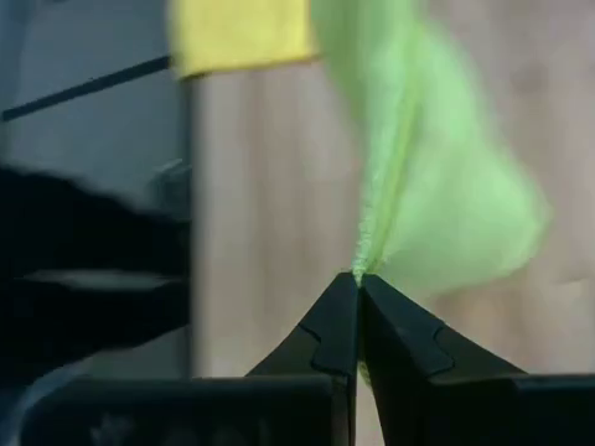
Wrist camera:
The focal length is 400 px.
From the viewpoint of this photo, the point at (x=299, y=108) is 18.8 inches away.
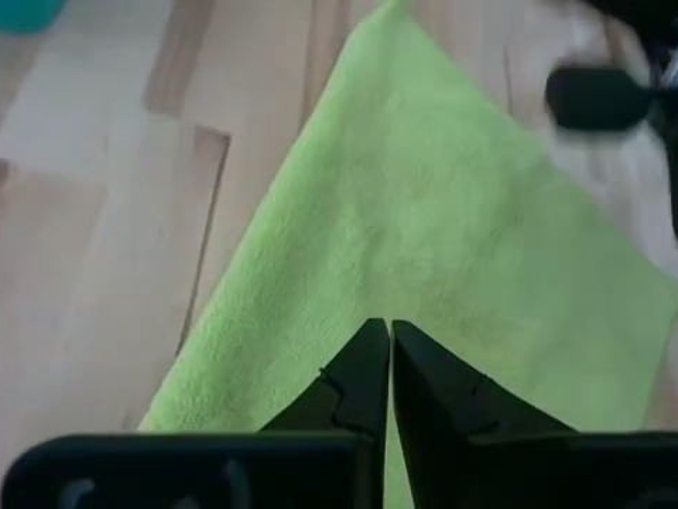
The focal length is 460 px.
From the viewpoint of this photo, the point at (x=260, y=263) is 7.9 inches away.
